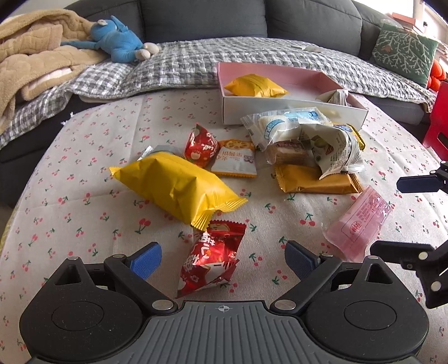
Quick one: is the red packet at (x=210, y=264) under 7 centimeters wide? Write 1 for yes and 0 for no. 1
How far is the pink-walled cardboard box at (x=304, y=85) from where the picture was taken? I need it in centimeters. Approximately 42.9 centimeters
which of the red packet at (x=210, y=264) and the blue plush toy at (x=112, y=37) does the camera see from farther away The blue plush toy
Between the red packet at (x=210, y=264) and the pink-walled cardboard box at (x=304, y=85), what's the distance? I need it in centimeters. Approximately 47.2 centimeters
